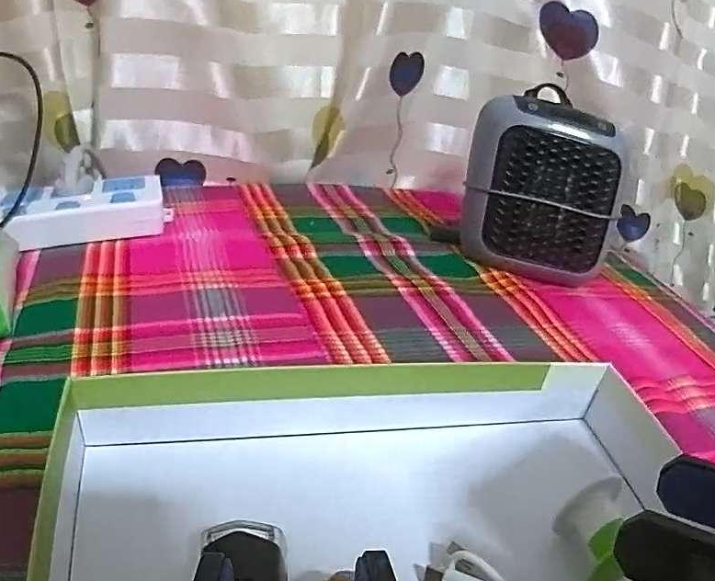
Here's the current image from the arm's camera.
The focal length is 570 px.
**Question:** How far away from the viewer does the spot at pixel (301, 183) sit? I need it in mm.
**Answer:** Approx. 541mm.

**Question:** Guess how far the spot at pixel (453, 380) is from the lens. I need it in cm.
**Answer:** Approx. 23.3cm.

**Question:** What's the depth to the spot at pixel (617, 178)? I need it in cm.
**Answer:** Approx. 38.0cm.

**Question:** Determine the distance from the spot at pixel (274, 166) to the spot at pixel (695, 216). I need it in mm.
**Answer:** Approx. 536mm.

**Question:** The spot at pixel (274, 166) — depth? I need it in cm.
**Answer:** Approx. 52.4cm.

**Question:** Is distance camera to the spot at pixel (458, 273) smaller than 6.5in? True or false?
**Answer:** False.

